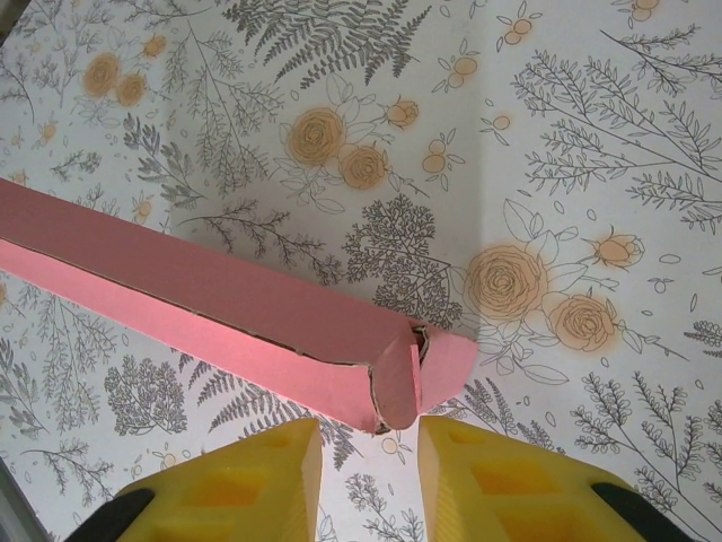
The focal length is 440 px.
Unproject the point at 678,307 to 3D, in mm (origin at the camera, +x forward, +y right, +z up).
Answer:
(200, 144, -17)

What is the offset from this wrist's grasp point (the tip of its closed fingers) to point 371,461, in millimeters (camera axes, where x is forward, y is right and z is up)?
(140, 3, -66)

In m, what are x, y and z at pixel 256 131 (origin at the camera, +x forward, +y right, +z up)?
(0.297, -0.073, 0.094)

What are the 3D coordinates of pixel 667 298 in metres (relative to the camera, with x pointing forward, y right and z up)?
(0.202, 0.140, -0.013)

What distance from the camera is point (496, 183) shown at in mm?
238

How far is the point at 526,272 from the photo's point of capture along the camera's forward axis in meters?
0.22

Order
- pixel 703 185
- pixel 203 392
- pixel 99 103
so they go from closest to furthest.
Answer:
pixel 703 185
pixel 203 392
pixel 99 103

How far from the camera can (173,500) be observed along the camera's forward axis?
0.06 m

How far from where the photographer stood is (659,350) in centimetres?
19.9

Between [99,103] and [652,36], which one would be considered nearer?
[652,36]

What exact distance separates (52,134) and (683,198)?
45.2cm

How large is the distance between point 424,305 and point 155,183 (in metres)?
0.22

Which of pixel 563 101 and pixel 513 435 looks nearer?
pixel 513 435

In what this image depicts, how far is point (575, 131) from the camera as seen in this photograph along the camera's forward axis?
0.23 metres

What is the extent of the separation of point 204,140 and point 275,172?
0.220 ft

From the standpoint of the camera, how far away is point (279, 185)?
0.929ft

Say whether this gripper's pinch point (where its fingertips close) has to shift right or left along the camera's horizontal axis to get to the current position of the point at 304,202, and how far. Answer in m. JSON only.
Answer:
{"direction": "left", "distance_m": 0.039}

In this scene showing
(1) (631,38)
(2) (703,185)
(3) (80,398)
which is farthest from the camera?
(3) (80,398)

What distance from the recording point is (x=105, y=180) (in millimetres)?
337

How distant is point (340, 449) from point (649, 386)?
0.510ft

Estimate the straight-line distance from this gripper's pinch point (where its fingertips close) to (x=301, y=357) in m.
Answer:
0.02

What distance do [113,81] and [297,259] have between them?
235 millimetres

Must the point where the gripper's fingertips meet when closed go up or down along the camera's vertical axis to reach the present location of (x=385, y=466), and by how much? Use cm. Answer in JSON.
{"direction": "down", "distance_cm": 6.7}

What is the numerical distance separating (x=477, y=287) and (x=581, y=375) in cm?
6.4

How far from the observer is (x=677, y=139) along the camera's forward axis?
0.696 feet

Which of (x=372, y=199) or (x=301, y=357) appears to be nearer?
(x=301, y=357)

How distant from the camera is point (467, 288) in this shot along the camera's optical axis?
0.23 meters
